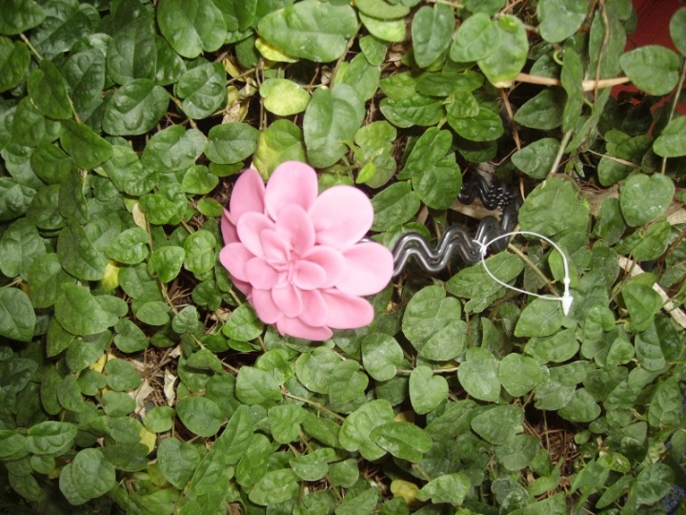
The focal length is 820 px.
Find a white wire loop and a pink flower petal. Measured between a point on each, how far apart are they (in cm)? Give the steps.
White wire loop: at (565, 262), depth ≈ 38.4 cm
Pink flower petal: at (341, 216), depth ≈ 33.2 cm
Difference across the image ≈ 10.6 cm
Depth difference = 38.4 - 33.2 = 5.2 cm
Distance = sqrt(difference across the image^2 + depth difference^2) = sqrt(10.6^2 + 5.2^2) = 11.8 cm
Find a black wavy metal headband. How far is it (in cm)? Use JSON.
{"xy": [461, 233], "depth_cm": 37.0}
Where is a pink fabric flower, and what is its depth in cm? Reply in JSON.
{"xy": [303, 251], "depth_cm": 33.5}
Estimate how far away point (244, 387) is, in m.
0.394
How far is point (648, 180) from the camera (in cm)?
38.3
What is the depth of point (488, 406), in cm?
42.1
